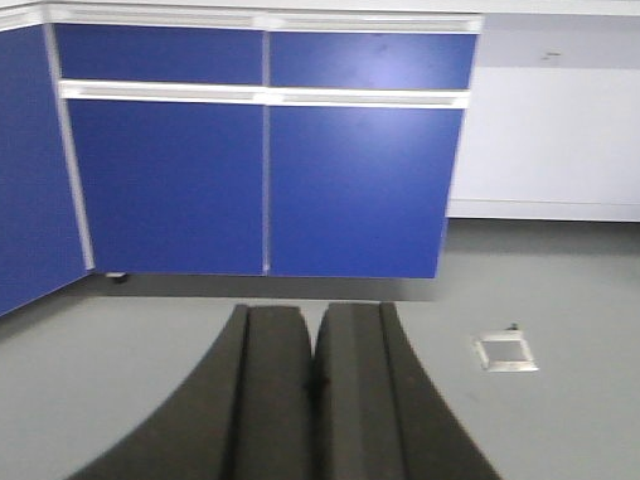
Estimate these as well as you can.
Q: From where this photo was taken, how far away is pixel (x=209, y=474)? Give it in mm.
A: 75 millimetres.
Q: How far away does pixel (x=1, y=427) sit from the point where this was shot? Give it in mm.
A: 1146 millimetres.
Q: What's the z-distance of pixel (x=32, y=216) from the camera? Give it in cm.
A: 123.1 centimetres.
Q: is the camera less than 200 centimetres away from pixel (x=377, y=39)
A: Yes.
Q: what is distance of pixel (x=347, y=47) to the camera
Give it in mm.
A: 1103 millimetres.
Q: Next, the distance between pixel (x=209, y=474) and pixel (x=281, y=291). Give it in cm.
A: 142.5 centimetres.
